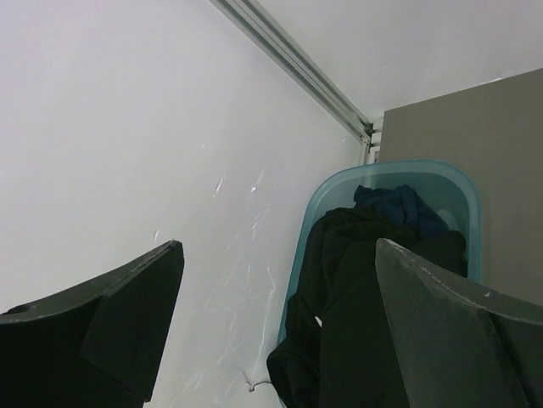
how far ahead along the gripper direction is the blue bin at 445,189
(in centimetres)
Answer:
20.8 cm
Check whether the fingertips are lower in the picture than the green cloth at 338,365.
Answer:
nope
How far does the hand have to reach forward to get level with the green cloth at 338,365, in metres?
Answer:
0.022 m
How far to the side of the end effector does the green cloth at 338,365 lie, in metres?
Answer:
right by 0.070 m
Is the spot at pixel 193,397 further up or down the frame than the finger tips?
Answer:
down
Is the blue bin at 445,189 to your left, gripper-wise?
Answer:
nope
